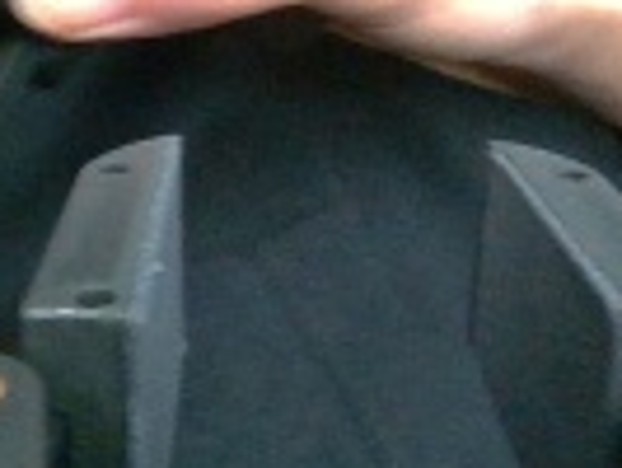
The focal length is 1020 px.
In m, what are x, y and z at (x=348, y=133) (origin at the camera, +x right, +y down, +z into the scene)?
(0.008, -0.023, 0.228)

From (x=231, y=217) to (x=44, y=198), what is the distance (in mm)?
38

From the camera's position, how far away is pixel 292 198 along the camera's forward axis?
21.5 centimetres

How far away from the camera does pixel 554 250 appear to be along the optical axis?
0.09 m

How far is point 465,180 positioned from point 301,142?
0.04m

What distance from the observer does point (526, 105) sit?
9.63 inches

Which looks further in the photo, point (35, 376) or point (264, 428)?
point (264, 428)

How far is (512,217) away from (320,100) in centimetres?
13.8

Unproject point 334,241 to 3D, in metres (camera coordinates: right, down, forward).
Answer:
(0.004, 0.001, 0.212)

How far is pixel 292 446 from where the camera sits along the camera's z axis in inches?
7.31

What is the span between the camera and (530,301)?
0.09 m

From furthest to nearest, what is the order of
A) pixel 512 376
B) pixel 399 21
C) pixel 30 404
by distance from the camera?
pixel 399 21
pixel 512 376
pixel 30 404

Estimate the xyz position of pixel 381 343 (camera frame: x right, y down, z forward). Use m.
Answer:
(0.013, 0.021, 0.202)

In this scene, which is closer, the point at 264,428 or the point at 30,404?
the point at 30,404

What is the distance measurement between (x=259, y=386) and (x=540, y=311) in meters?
0.11

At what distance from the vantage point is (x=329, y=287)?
206 millimetres

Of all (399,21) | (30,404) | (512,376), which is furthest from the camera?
(399,21)

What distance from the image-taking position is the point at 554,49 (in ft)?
0.69

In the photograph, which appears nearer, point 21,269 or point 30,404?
point 30,404

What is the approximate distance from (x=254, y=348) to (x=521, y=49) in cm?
8.1

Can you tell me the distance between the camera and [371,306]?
206 millimetres

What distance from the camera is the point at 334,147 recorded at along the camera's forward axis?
8.85 inches

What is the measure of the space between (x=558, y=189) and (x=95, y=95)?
0.14 m
